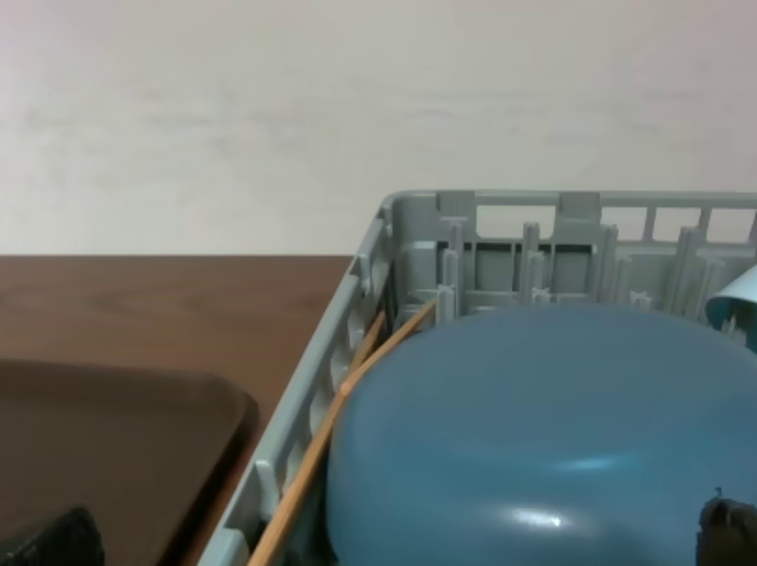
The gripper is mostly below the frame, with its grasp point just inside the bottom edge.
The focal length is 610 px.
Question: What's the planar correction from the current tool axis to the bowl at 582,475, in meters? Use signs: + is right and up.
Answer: [0.060, -0.047]

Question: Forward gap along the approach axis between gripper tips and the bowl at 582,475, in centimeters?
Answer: 8.1

